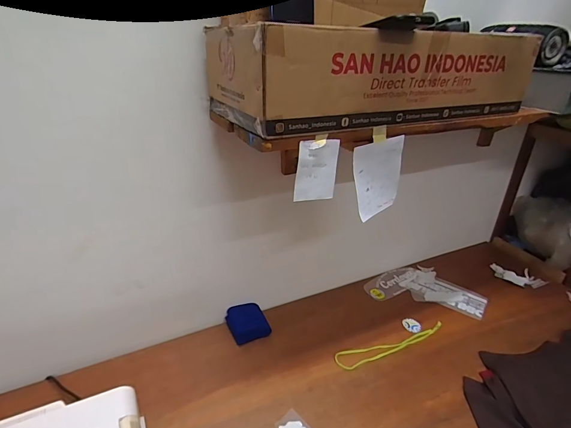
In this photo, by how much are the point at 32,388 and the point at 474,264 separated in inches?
56.90

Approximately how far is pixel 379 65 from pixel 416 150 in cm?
99.1

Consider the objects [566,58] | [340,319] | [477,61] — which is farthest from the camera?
[340,319]

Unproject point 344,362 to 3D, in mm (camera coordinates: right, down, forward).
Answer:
(161, 406, 946)

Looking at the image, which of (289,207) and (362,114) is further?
(289,207)

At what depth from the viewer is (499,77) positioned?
2.271ft

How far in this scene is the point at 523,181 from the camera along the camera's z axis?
145.0cm

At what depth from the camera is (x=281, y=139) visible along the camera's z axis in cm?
53.8

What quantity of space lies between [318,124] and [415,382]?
2.412ft

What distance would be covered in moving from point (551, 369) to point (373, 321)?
1.553ft

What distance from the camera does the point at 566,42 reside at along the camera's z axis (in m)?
0.810

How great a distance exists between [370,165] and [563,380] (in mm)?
828

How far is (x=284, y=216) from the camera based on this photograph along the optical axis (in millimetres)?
1080

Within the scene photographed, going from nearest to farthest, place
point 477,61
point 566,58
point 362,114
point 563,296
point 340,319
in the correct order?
point 362,114 → point 477,61 → point 566,58 → point 340,319 → point 563,296

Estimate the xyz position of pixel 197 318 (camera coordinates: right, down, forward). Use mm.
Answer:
(-270, 320, 1061)

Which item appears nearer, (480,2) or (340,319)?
(340,319)

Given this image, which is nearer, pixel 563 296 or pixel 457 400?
pixel 457 400

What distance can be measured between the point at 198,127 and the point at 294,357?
68.3cm

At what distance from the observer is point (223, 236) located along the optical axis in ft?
3.437

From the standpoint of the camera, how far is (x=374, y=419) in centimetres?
82.8

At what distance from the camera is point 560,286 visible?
127.6 cm

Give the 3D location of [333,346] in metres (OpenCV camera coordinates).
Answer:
(0.140, 0.391, 1.024)

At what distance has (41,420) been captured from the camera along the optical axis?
0.623 meters
